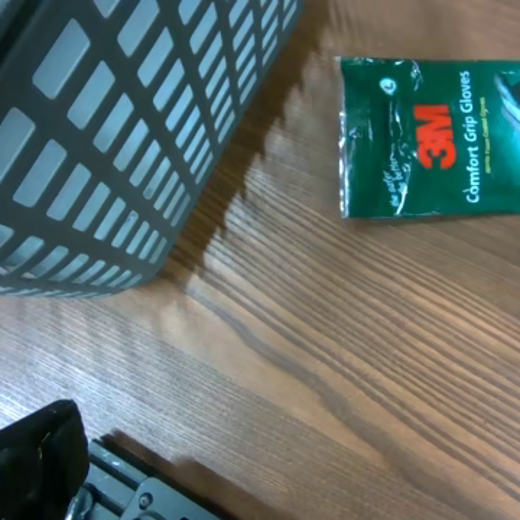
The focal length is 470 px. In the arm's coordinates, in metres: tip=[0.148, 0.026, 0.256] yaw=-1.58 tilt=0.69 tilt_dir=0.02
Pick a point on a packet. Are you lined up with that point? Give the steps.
Packet: pixel (474, 136)
Where the gripper would land if it went straight down: (320, 388)
Gap right in the image ≈ 0.123 m
Gap up in the image ≈ 0.196 m
Image right, in the arm's axes = (cos(yaw), sin(yaw)) = (cos(-1.58), sin(-1.58)) = (-0.009, -1.000)
Image up, in the arm's axes = (-sin(yaw), cos(yaw)) = (1.000, -0.009)
Move = gap right * image right + gap up * image up = 0.123 * (-0.009, -1.000) + 0.196 * (1.000, -0.009) = (0.195, -0.125) m
Goal = tip + move = (0.148, 0.026) + (0.195, -0.125) = (0.343, -0.099) m
Distance to move = sqrt(0.195^2 + (-0.125)^2) = 0.232 m
Lined up (within 0.02 m)? 0.232 >= 0.02, so no
